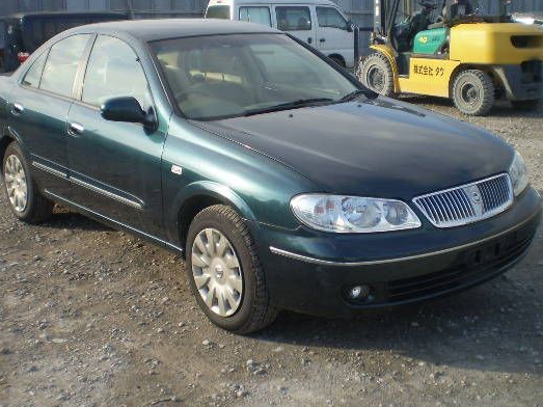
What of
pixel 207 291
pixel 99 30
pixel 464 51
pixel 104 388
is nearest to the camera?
pixel 104 388

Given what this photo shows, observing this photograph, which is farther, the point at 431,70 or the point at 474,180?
the point at 431,70

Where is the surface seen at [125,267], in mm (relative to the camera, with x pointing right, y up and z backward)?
(-968, -422, -5403)

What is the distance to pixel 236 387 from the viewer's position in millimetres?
3730

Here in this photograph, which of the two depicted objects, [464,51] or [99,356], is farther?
[464,51]

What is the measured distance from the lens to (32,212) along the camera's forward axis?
20.6 ft

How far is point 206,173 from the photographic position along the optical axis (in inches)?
169

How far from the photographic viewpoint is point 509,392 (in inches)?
141

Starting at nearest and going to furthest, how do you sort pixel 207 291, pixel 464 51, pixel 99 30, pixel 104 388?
1. pixel 104 388
2. pixel 207 291
3. pixel 99 30
4. pixel 464 51

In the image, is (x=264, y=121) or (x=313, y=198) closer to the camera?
(x=313, y=198)

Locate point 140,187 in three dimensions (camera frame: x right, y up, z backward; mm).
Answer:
(-767, 94, -4781)

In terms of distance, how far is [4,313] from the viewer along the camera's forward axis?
4689 millimetres

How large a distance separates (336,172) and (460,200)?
638 mm

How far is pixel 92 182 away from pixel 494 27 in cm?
854

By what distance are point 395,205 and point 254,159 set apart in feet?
2.46

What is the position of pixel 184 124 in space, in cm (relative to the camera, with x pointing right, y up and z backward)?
(-49, 45, -459)

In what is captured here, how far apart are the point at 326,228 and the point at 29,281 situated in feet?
7.58

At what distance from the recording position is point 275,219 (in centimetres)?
390

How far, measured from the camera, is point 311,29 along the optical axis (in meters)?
17.5

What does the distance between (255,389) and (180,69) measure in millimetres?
2146

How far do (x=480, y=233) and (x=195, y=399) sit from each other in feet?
5.23

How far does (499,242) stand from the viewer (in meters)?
4.17

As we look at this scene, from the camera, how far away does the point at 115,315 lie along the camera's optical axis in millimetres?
4629
